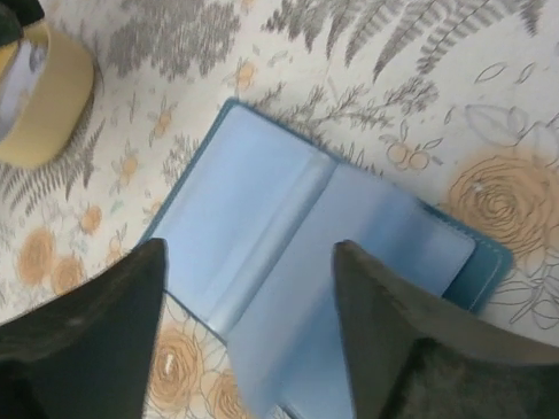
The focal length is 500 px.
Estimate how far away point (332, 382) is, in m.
0.195
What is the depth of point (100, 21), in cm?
37.9
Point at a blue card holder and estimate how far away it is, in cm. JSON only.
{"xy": [269, 201], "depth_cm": 22.9}
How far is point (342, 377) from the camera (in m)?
0.194
